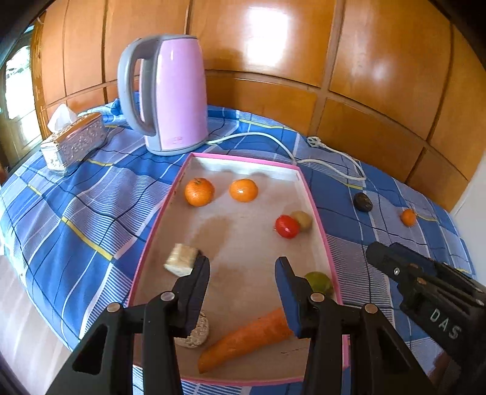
**If a printer prints this photo starting from its top edge, which of the carrot or the red tomato near (287,227) gets printed first?**
the red tomato

**If a waterline drawn on the image rose steadily from its bottom edge, which of the carrot or the red tomato near (287,227) would it reach last?**
the red tomato

**With pixel columns counted from the left edge, is the green fruit near (319,281)'s column minus the centre column negative or positive?**
positive

**Cutting a taut straight cable from the camera to each object, which object, the carrot or the red tomato near (287,227), gets the shorter cable?**
the carrot

